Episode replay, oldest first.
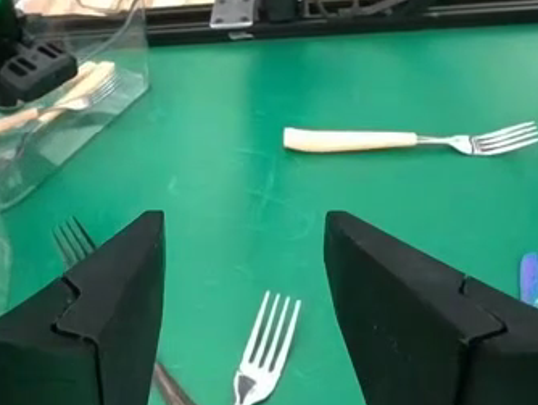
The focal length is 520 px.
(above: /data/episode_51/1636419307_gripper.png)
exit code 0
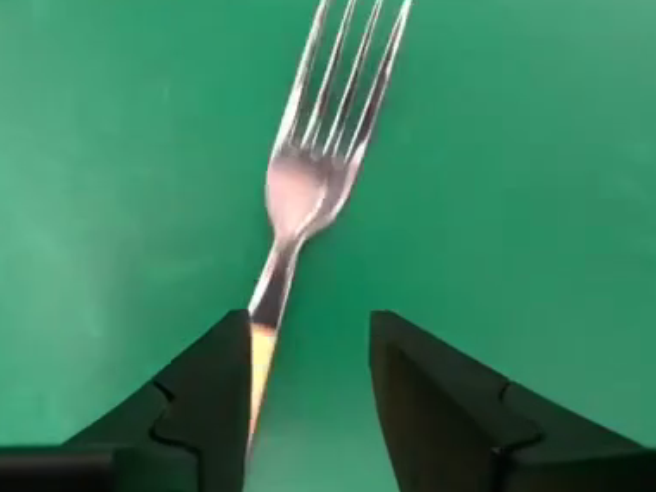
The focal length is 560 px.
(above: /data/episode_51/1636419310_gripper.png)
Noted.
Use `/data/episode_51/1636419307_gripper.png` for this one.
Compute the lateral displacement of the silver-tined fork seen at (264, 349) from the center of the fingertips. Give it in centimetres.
3.0 centimeters to the right
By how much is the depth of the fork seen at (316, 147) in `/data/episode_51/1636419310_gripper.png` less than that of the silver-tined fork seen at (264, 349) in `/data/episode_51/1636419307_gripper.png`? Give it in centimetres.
16.4 centimeters
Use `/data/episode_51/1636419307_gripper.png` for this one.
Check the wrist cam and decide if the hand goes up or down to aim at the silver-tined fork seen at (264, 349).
down
